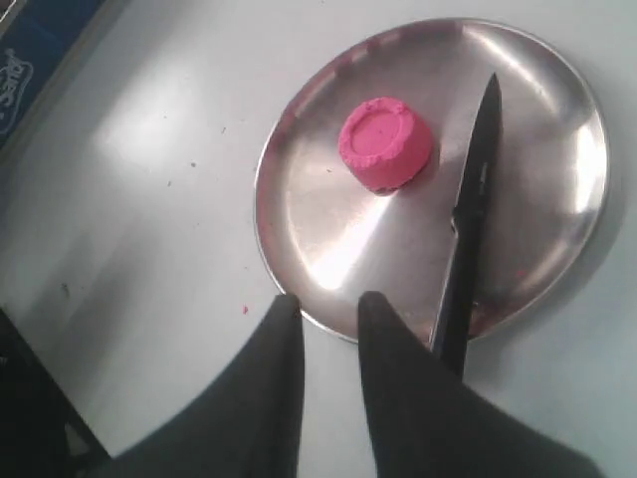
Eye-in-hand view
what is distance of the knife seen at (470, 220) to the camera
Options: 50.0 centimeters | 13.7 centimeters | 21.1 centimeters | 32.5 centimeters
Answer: 32.5 centimeters
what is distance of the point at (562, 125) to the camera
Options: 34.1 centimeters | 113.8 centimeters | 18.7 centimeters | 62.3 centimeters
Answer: 34.1 centimeters
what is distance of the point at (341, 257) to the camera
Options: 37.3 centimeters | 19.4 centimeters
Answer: 37.3 centimeters
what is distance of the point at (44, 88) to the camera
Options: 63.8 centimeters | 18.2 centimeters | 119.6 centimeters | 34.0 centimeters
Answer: 63.8 centimeters
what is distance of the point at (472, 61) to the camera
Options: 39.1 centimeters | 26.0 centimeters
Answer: 39.1 centimeters
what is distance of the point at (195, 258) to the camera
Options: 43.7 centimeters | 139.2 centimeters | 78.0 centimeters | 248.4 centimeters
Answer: 43.7 centimeters
